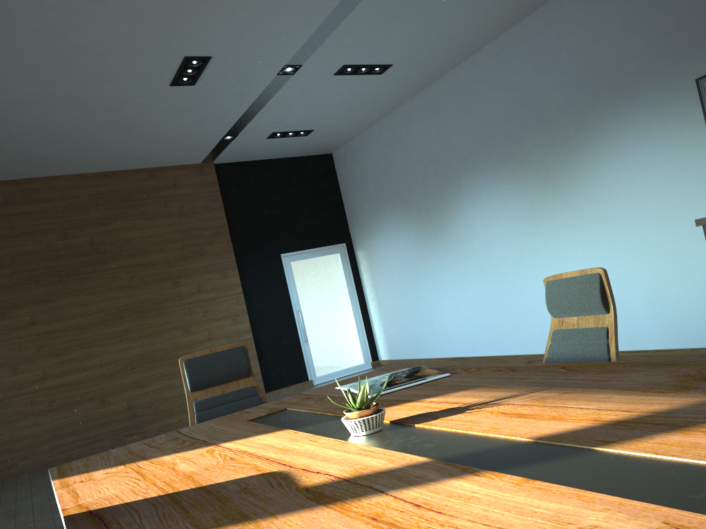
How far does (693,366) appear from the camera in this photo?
184 centimetres

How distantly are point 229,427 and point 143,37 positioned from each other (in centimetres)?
381

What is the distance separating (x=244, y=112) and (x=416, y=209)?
275cm

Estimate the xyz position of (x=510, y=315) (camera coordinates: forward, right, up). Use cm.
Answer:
(748, 193, -28)

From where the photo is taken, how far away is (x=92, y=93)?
5.90m

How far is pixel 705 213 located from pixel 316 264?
604 centimetres

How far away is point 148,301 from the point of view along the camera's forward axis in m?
8.59

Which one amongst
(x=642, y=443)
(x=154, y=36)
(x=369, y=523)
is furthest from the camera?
(x=154, y=36)

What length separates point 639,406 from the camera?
155cm

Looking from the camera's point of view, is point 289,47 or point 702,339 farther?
point 289,47

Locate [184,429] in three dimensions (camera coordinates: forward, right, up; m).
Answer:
(2.88, -0.79, -0.64)

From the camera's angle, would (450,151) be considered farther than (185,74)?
Yes

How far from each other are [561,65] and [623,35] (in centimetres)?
72

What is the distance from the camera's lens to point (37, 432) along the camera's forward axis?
7755 millimetres

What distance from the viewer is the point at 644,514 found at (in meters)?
0.95

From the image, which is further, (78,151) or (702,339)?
(78,151)

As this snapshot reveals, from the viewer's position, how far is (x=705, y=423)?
4.29 feet

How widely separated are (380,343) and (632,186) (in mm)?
5324

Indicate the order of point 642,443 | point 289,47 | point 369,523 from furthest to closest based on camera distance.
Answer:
1. point 289,47
2. point 642,443
3. point 369,523

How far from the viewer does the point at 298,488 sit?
1.50 metres

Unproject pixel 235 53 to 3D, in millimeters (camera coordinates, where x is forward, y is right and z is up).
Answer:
(5735, -1104, 2249)

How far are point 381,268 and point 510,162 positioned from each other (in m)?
3.28

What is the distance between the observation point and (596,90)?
19.4ft
